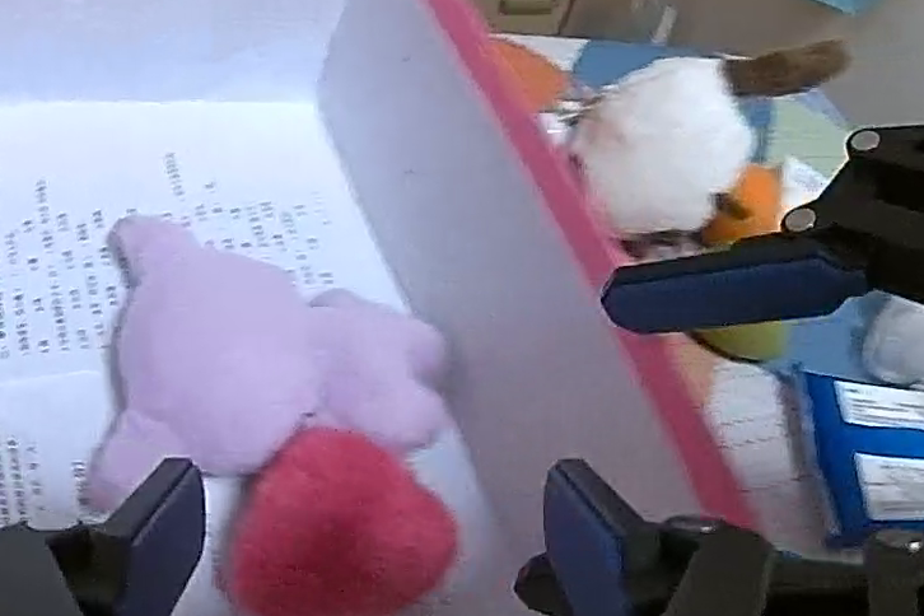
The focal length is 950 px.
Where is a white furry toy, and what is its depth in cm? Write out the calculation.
Pixel: (661, 140)
Endpoints: (633, 73), (702, 226)
Apparent size = √((702 - 633)² + (226 - 73)²) = 168 px
True size ≈ 6.9 cm
Distance from the camera = focal length × true size / apparent size = 950 × 6.9 / 168 = 39.0 cm
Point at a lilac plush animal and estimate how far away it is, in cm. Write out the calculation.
Pixel: (223, 359)
Endpoints: (116, 362), (436, 395)
Apparent size = √((436 - 116)² + (395 - 362)²) = 322 px
True size ≈ 9.7 cm
Distance from the camera = focal length × true size / apparent size = 950 × 9.7 / 322 = 28.6 cm
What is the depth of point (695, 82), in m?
0.366
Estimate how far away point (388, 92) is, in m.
0.344
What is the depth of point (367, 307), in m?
0.305
